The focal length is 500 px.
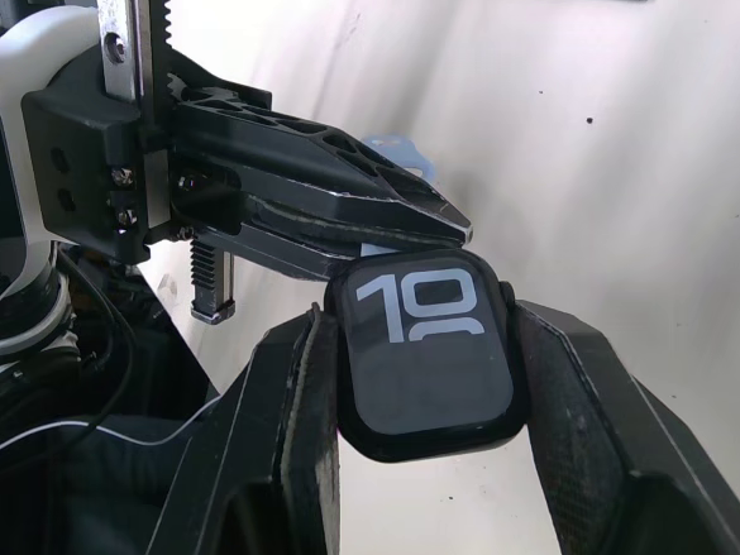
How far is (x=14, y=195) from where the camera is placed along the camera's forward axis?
0.112 metres

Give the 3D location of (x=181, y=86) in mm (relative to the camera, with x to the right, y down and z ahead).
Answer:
(-49, -49, 126)

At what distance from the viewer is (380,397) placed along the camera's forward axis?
8.7cm

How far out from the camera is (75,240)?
119 millimetres

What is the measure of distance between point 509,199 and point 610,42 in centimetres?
5.8

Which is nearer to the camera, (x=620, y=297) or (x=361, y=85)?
(x=620, y=297)

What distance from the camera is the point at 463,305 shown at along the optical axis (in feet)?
0.315

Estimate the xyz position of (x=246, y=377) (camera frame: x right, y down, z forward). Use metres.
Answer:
(-0.018, 0.015, 0.071)

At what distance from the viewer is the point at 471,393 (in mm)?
87

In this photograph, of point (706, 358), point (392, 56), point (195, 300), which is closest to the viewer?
point (706, 358)

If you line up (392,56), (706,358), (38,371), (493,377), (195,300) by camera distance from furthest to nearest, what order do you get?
(38,371)
(392,56)
(195,300)
(706,358)
(493,377)

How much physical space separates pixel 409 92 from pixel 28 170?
0.161 m

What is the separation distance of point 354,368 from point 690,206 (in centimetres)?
10.2

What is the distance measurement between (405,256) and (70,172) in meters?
0.078

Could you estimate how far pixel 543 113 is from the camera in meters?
0.169

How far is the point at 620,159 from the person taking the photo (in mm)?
146

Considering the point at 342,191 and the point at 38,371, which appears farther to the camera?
the point at 38,371

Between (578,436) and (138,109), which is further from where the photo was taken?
(138,109)

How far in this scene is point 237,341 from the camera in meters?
0.314

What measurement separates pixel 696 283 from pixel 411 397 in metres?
0.088

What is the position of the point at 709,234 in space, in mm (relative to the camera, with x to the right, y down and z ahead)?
(87, -11, 125)

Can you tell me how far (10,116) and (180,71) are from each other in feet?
0.133

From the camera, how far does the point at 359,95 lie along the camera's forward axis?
0.835 feet
